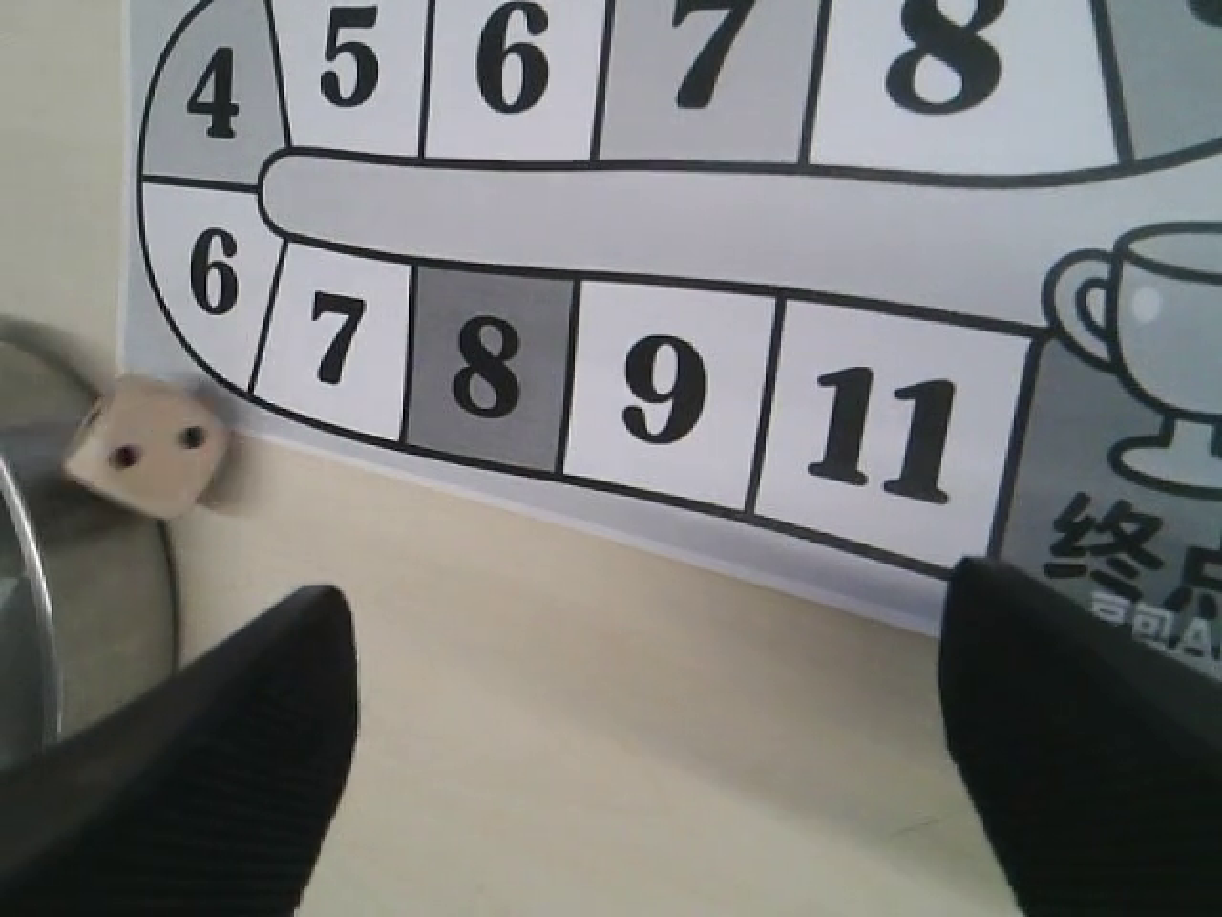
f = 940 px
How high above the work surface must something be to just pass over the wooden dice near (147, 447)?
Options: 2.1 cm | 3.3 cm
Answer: 3.3 cm
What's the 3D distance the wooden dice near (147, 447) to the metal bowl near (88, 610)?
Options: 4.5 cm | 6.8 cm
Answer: 4.5 cm
